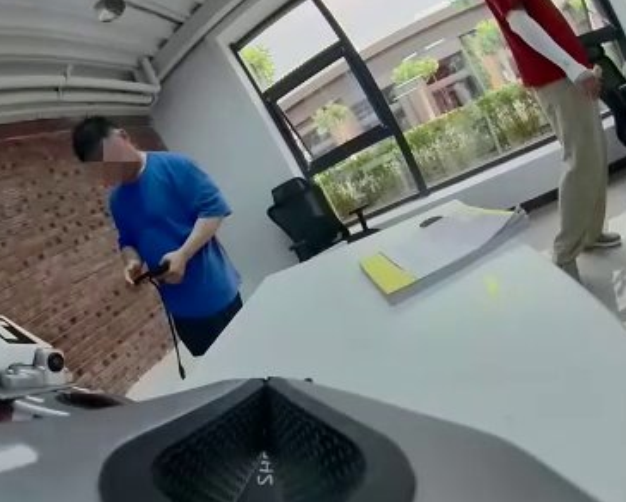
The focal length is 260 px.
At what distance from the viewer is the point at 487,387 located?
196mm

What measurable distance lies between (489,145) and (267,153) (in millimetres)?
1936

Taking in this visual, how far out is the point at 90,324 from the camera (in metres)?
1.304

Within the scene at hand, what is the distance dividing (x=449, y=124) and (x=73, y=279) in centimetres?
314.6

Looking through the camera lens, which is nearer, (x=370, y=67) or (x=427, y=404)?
(x=427, y=404)

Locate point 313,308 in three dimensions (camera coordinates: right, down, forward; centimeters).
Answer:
(0.3, 10.8, 48.5)

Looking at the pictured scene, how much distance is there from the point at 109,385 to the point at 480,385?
1985 mm

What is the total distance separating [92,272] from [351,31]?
282.5 centimetres

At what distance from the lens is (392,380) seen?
0.256 metres

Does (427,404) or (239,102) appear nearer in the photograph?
(427,404)

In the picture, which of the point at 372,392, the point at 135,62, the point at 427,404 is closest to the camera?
the point at 427,404

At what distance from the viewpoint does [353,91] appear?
209.1 centimetres

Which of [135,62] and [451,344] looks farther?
[135,62]

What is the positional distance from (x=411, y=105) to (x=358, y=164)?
690 mm

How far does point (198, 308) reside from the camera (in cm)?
100.3

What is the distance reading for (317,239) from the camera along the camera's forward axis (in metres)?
2.103

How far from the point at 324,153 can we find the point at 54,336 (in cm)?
253.2

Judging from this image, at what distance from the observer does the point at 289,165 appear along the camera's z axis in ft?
7.168

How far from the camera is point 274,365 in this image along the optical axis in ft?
1.217

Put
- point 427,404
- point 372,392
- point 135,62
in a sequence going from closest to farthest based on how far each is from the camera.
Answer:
point 427,404
point 372,392
point 135,62

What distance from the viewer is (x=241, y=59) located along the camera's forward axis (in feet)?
7.015

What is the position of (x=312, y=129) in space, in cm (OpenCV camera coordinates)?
(1.5, -112.8, 230.9)

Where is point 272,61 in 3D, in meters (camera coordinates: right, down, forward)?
(-0.320, -1.788, 2.105)
